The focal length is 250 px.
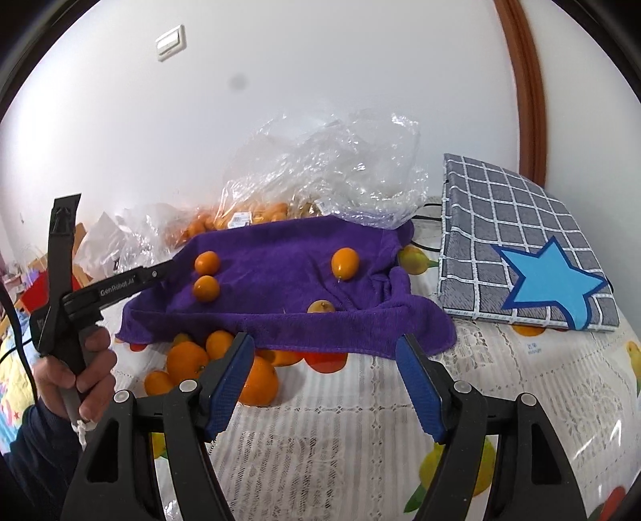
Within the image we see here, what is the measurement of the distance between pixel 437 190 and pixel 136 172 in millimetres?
807

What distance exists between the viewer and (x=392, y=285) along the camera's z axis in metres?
0.229

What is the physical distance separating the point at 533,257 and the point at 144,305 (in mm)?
500

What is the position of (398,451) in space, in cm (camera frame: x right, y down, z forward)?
(4.8, 11.7, 12.6)

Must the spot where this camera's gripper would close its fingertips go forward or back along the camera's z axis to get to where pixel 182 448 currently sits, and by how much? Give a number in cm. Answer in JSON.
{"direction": "back", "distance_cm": 8.5}

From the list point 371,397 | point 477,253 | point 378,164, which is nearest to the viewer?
point 371,397

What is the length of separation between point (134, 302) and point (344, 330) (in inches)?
10.96

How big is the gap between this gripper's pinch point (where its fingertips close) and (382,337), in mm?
72

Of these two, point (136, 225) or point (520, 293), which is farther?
point (136, 225)

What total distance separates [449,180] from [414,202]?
88 mm

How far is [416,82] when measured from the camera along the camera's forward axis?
36.7cm

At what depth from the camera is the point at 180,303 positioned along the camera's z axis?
296mm

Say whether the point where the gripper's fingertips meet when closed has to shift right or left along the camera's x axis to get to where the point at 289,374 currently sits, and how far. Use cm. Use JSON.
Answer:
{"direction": "left", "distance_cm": 3.1}

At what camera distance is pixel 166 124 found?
1.458 feet

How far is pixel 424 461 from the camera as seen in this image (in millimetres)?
115

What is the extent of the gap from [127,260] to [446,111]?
727mm

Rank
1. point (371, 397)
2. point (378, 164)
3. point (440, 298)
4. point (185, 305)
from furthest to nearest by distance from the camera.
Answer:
point (378, 164), point (185, 305), point (440, 298), point (371, 397)

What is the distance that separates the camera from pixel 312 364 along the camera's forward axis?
0.201m

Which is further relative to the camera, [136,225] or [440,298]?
[136,225]

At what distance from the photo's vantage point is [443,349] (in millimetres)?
182

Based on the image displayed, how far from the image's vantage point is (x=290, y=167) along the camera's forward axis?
44.7 cm

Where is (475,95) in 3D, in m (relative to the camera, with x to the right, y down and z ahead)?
(0.324, -0.385, 0.352)

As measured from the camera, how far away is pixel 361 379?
0.181 metres

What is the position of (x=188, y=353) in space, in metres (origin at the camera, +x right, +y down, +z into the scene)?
(-0.117, 0.069, 0.182)

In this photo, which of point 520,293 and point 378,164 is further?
point 378,164

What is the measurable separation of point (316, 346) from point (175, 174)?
23.33 inches

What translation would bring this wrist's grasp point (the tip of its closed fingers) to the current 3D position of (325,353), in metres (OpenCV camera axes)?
(-0.001, 0.033, 0.080)
